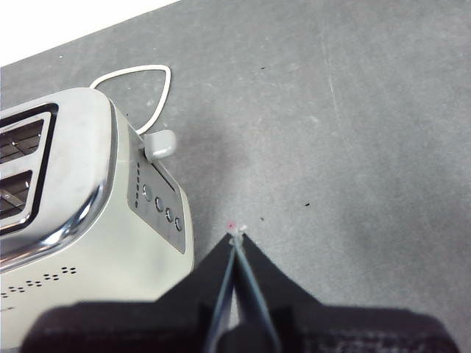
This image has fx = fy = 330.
fingertips—the toaster distance in inches? Format: JSON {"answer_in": 4.8}
